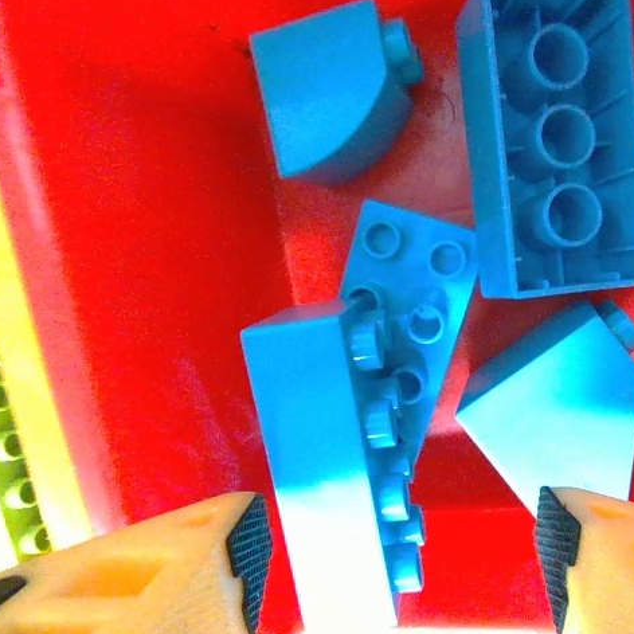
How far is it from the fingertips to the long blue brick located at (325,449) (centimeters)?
1.9cm

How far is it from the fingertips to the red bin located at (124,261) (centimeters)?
6.8cm

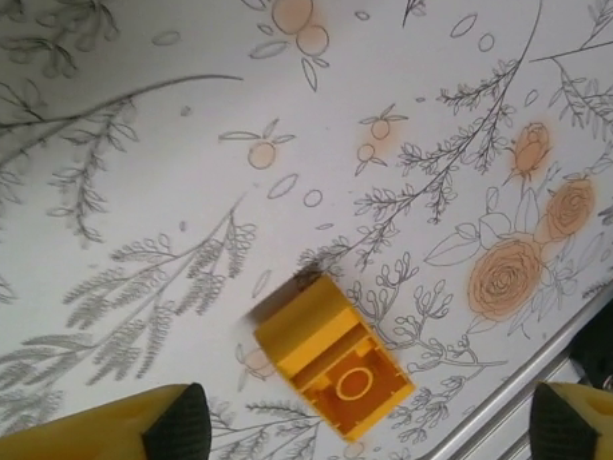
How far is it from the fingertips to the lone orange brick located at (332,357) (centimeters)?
7.6cm

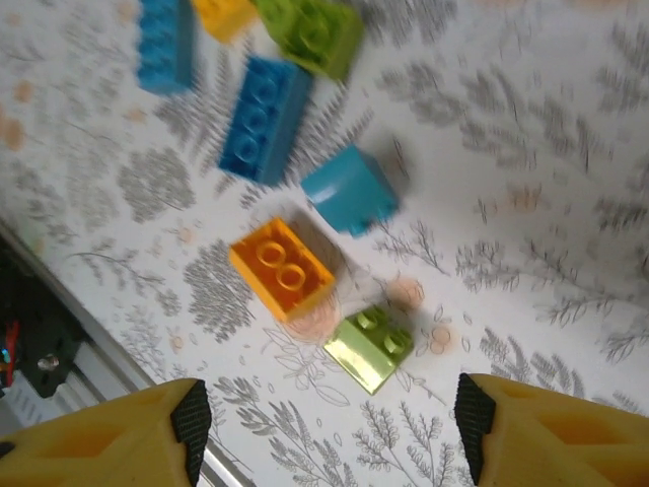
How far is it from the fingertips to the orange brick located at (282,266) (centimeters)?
11.3cm

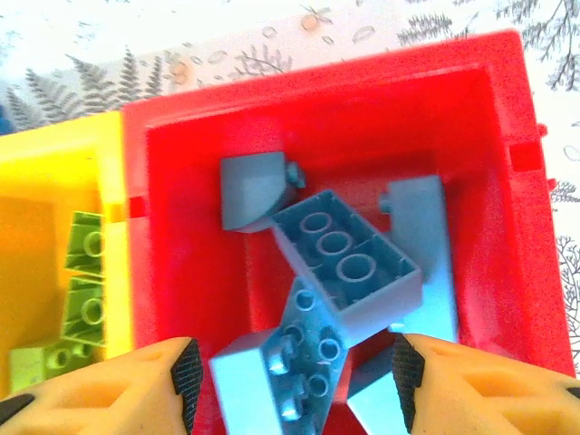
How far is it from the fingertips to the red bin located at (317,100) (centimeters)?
7.2cm

